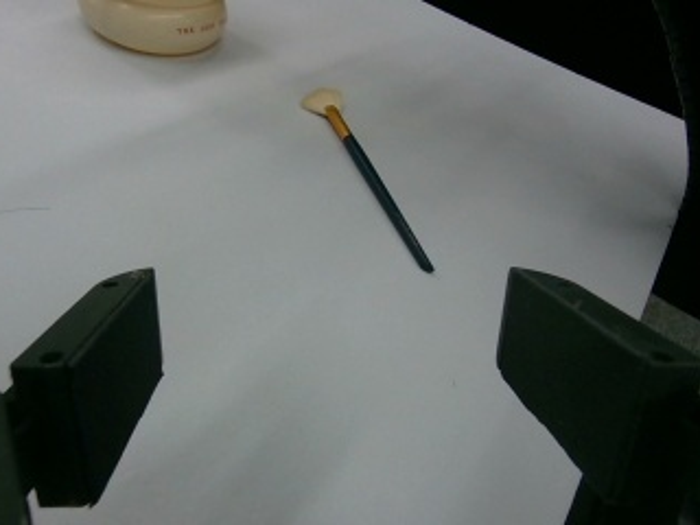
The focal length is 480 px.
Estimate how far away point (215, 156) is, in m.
0.263
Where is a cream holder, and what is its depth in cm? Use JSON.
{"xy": [156, 27], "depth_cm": 30.4}
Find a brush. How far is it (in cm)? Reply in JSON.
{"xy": [322, 101], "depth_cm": 31.9}
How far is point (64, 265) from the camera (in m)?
0.193
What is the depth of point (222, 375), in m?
0.175
